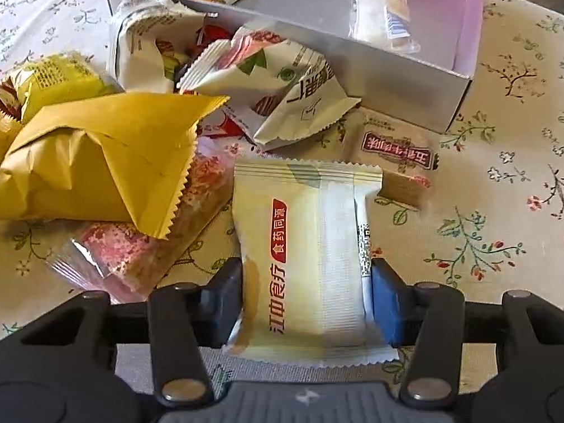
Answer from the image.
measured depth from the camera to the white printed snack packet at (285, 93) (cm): 19.7
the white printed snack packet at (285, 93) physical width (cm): 7.3
